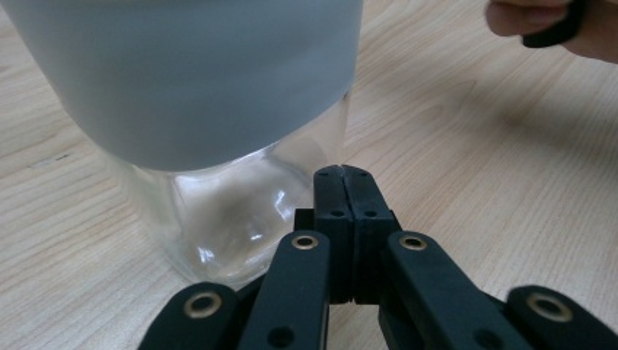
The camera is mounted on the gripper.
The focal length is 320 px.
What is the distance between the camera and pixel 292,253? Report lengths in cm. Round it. ~7 centimetres
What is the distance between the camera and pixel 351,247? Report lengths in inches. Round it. ~3 inches
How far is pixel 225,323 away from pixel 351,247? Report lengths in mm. ~40 millimetres
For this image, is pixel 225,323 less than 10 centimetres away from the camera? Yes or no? yes
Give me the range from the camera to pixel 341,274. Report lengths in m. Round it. ~0.08 metres
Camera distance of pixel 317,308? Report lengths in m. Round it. ~0.05 metres
